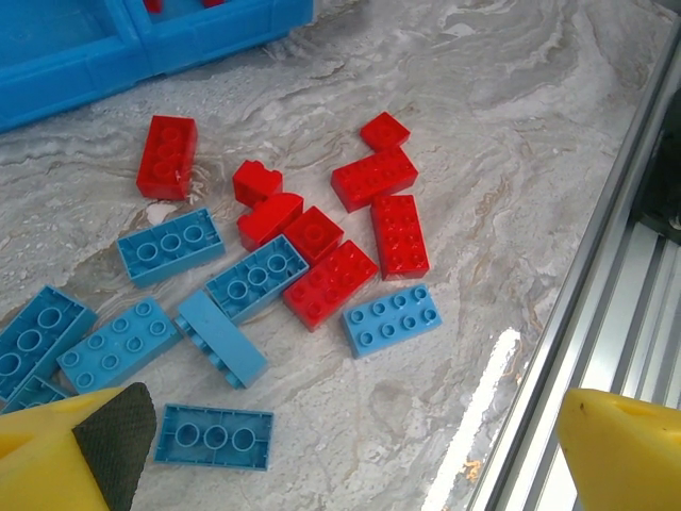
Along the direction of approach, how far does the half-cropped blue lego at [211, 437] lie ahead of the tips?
I'd say 10.3 cm.

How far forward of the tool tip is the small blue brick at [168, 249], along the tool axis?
It's 19.3 cm.

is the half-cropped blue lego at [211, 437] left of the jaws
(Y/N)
Y.

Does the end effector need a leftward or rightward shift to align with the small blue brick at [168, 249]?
Confirmed: left.

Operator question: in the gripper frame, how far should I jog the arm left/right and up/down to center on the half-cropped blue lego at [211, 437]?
You'd move 8.1 cm left and 12.8 cm down.

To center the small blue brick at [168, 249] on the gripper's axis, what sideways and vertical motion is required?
Shift 12.7 cm left and 4.9 cm down.

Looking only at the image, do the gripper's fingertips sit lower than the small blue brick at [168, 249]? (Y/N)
Y.

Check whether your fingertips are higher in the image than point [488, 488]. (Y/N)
Y.

